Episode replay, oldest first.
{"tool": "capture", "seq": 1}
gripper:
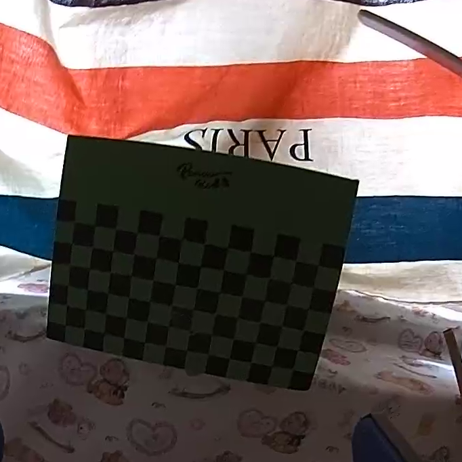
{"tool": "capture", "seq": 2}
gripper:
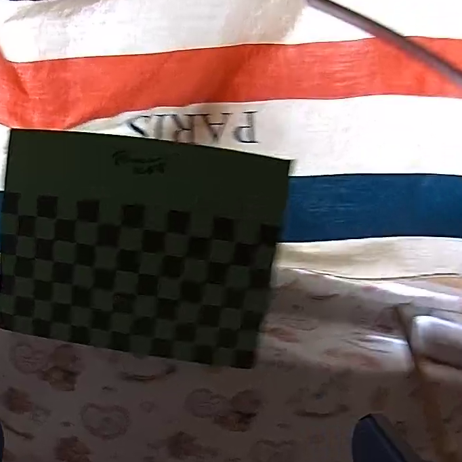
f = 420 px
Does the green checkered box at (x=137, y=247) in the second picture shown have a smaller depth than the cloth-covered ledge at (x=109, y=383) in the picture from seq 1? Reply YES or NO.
YES.

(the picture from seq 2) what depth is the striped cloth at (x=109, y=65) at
28.6 cm.

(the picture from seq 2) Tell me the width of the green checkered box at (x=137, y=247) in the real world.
17.0 cm.

